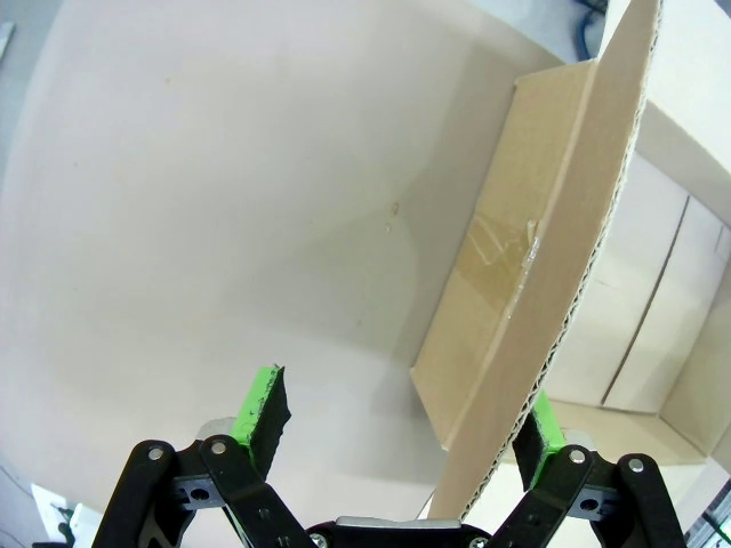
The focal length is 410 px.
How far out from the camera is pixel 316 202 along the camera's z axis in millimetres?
288

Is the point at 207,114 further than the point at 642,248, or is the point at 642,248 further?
the point at 642,248

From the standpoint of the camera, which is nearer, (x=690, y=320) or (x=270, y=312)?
(x=270, y=312)

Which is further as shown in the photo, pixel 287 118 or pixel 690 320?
pixel 690 320

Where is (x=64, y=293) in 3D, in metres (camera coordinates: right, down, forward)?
(-0.250, 0.012, 0.281)

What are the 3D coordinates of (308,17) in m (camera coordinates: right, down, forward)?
(-0.040, -0.183, 0.248)

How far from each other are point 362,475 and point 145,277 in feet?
0.865

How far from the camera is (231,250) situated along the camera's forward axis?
0.291m

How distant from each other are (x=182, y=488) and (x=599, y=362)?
0.387 metres

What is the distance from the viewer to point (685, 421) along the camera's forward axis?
0.356 m

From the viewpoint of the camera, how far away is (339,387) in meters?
0.335

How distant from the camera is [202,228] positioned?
283 millimetres

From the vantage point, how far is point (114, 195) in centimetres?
26.6

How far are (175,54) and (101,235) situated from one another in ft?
0.481

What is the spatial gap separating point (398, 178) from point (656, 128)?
0.192 metres

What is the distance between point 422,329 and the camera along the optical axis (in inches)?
12.90

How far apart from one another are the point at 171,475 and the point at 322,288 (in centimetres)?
22.3

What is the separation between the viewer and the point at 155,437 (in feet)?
1.082

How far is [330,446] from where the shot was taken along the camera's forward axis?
13.90 inches

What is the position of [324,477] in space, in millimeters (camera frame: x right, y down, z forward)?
(-39, 188, 364)

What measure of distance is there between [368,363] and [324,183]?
0.480 feet
